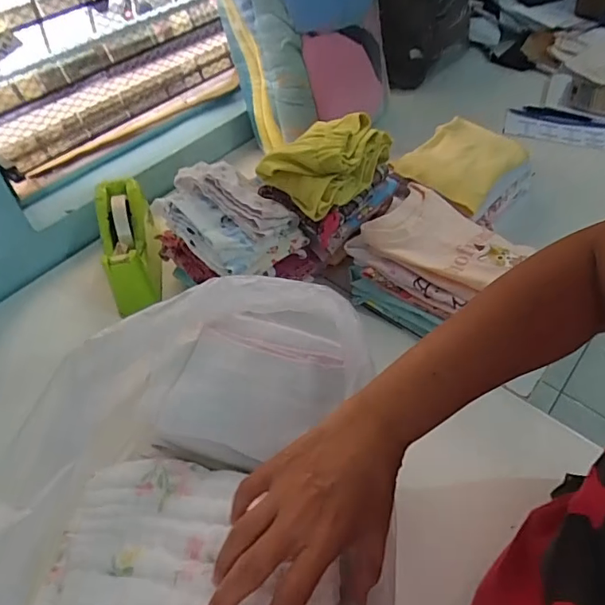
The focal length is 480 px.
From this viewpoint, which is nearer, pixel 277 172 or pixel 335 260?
pixel 277 172

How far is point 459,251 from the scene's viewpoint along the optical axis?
62.7 cm

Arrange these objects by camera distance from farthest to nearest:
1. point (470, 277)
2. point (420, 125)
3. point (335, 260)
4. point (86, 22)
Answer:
point (420, 125)
point (86, 22)
point (335, 260)
point (470, 277)

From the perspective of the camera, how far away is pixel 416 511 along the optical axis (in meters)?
0.56

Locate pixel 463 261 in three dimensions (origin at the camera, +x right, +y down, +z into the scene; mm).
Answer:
(205, -52, 615)

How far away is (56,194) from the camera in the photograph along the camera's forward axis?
82.1 cm

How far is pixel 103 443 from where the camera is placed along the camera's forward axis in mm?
439

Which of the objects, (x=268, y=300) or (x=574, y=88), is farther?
(x=574, y=88)

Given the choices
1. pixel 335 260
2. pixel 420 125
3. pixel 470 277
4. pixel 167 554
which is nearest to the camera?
pixel 167 554

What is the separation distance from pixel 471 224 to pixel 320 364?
15.19 inches

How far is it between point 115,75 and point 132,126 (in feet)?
0.36

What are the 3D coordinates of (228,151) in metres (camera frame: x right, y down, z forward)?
(-0.150, -0.303, 0.973)

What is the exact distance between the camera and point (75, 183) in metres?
0.84

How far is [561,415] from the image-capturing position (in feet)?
1.98

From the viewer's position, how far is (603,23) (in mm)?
1087

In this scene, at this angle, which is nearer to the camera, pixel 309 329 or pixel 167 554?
pixel 167 554

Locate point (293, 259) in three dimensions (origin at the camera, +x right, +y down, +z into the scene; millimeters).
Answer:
(-13, -61, 680)

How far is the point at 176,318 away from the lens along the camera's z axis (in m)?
0.39

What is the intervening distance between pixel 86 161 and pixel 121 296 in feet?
0.99

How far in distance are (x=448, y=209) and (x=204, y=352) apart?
424 millimetres

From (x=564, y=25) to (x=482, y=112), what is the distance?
26.2cm

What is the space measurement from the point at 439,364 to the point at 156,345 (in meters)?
0.23

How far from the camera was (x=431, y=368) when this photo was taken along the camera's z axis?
1.089 ft
